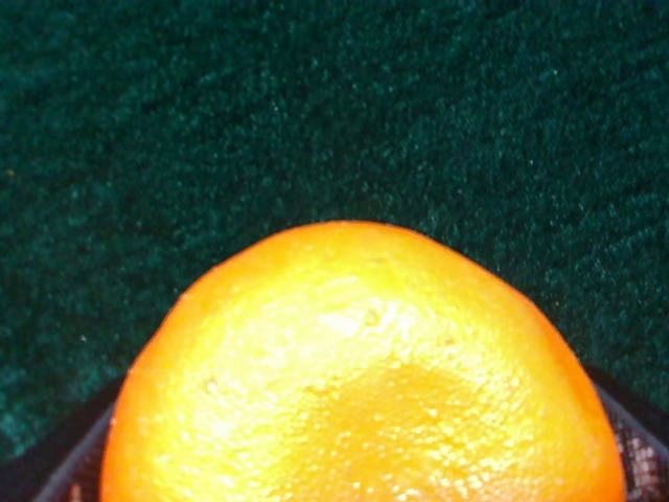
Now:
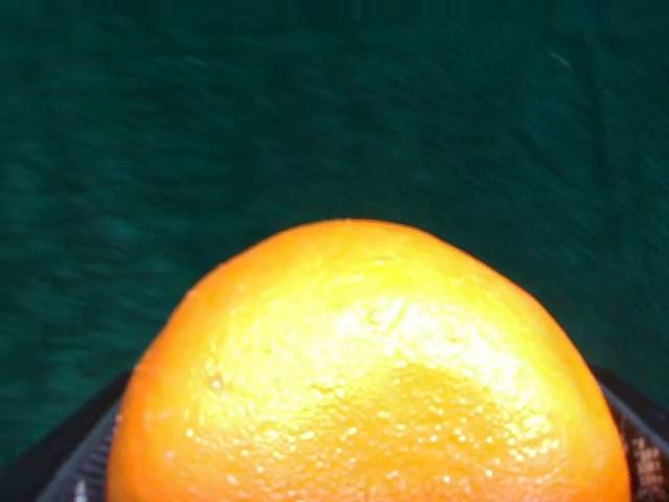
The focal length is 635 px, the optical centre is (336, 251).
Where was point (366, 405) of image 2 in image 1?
moved
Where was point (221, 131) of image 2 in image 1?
out of view
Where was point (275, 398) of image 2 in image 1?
moved
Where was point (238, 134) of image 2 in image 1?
out of view
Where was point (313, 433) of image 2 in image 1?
moved
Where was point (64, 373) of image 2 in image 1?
out of view
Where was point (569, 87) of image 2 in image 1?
out of view
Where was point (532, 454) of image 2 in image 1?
moved
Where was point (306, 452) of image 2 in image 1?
moved
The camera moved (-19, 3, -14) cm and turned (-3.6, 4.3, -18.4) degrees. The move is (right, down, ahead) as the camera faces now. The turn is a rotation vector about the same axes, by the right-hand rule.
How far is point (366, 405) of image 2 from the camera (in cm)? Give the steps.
Same point in image 1: it moved, so can't triangulate
Depth by eye ≈ 7.5 cm
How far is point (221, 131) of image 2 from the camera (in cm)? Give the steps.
Same point in image 1: out of view, so can't triangulate
Depth by eye ≈ 23.8 cm
